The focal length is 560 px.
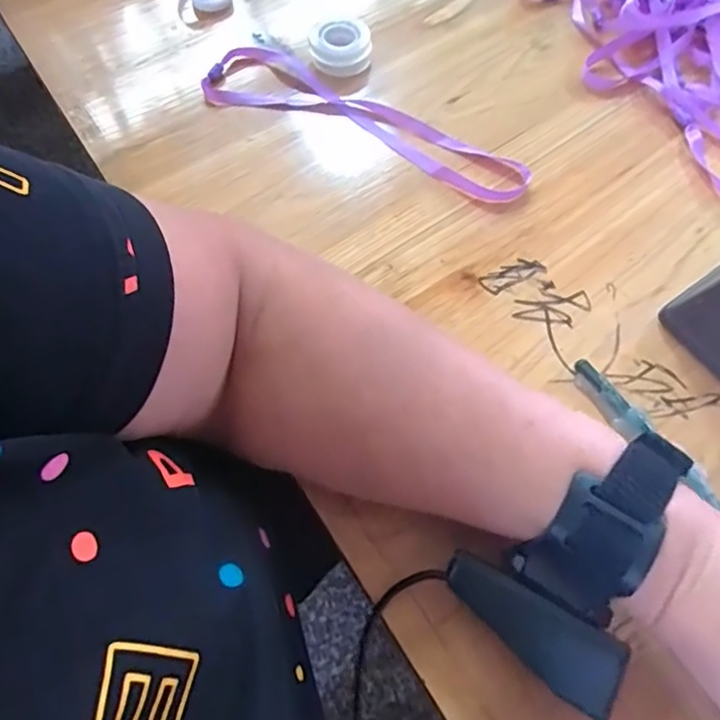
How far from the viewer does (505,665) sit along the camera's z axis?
0.916ft

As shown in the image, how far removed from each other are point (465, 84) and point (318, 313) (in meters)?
0.28

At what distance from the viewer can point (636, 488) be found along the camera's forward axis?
233 mm

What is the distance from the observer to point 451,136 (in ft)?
1.30

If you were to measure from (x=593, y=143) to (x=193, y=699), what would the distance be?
0.40 m

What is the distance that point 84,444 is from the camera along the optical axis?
7.69 inches

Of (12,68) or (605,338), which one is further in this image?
(12,68)

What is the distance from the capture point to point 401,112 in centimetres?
40.0

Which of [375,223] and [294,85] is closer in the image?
[375,223]

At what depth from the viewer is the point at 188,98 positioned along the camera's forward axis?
40.6 centimetres

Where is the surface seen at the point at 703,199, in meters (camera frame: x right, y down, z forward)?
(0.231, -0.112, 0.383)

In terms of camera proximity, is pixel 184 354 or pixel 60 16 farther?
pixel 60 16

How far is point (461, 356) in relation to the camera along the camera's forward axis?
0.848 feet

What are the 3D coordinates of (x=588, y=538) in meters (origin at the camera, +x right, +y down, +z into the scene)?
(0.084, 0.063, 0.229)

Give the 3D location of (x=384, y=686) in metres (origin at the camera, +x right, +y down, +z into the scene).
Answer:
(0.031, 0.463, 0.919)

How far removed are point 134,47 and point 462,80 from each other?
269 mm

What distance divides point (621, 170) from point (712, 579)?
272 millimetres

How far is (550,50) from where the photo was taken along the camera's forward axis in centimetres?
43.5

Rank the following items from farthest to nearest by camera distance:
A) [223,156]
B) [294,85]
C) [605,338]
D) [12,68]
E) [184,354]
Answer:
[12,68], [294,85], [223,156], [605,338], [184,354]

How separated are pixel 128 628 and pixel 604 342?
0.917ft

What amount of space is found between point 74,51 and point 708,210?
1.629 feet

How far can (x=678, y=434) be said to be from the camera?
12.78 inches

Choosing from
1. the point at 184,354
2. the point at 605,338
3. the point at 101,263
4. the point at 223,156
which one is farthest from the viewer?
the point at 223,156
